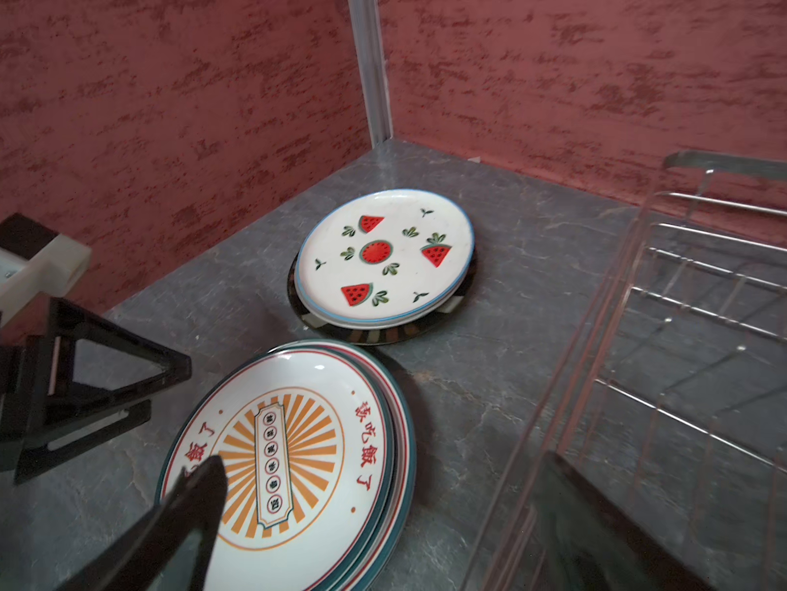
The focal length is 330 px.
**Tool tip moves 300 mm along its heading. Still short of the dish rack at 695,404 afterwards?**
No.

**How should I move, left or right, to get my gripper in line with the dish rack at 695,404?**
Looks like right.

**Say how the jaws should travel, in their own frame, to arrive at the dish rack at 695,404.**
Shift 247 mm to the right, 102 mm down and 132 mm forward.

